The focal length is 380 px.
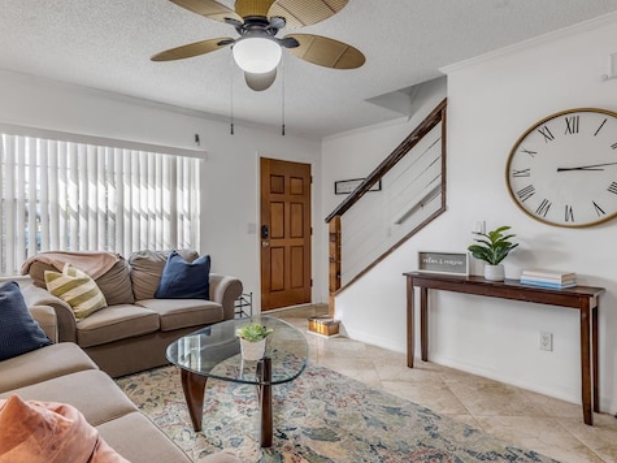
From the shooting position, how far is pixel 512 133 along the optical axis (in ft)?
9.31

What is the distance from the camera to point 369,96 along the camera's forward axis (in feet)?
12.4

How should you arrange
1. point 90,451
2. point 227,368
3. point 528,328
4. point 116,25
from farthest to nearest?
1. point 528,328
2. point 116,25
3. point 227,368
4. point 90,451

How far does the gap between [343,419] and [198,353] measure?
3.05ft

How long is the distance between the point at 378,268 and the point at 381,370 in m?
0.97

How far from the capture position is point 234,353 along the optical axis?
6.96ft

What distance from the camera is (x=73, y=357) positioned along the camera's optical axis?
186cm

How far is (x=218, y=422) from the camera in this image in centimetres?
218

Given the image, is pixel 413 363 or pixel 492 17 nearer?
pixel 492 17

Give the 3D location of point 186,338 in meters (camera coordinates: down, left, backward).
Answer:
(0.67, 0.77, -2.35)

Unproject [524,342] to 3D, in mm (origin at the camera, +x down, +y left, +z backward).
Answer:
(777, -1502, -2784)

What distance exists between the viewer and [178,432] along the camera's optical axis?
2.06m

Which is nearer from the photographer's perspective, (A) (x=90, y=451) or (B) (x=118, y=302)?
(A) (x=90, y=451)

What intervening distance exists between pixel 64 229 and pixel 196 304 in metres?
1.41

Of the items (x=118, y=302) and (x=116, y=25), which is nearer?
(x=116, y=25)

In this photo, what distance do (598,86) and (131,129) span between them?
12.3 feet

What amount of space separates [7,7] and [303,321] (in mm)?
3794

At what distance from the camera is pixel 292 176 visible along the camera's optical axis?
520 centimetres

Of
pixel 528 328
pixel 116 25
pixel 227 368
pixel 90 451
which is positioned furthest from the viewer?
pixel 528 328

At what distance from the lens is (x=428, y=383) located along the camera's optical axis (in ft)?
9.28

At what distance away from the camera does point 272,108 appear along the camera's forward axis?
159 inches

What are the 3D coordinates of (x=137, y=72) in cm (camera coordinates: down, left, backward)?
(-129, 140, -301)

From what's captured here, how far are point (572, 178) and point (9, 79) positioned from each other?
14.0ft
